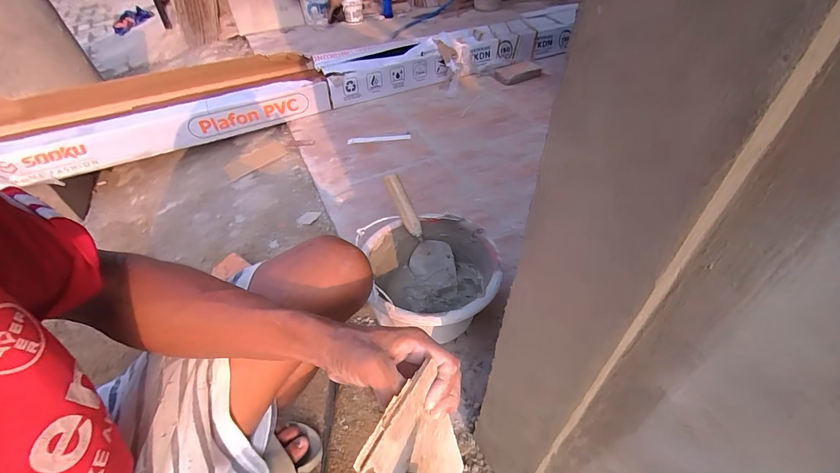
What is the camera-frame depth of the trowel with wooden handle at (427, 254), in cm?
72.6
